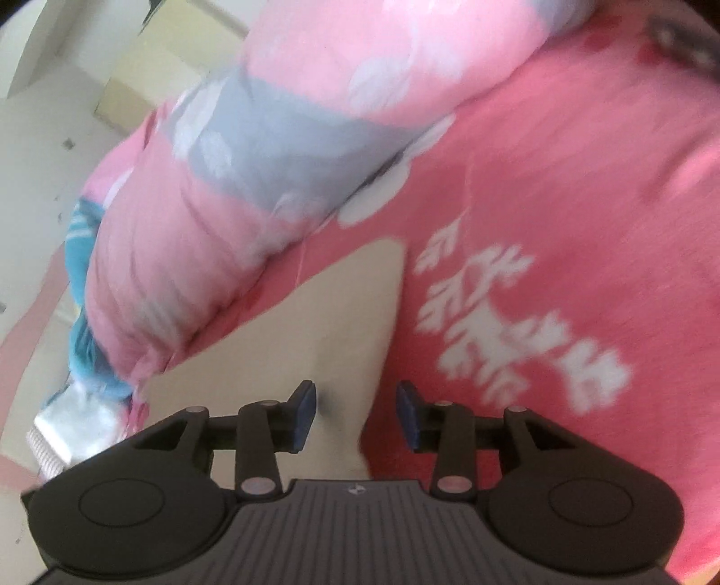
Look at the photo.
<question>Measure how far pixel [329, 103] and pixel [526, 366] are from each other. Measure in centimetres.</question>
<answer>~27.9 centimeters.</answer>
<question>Guess how far pixel [329, 103] is from the lens. Measure in centimetres.</question>
<answer>~27.5 centimeters.</answer>
<question>Please report the distance between the lens and pixel [271, 234]. Measure in centimetres.</question>
<answer>~38.9 centimeters.</answer>
<question>Now determine: pixel [193, 183] or pixel [591, 387], which is farther from the camera?</question>
<answer>Pixel [193, 183].</answer>
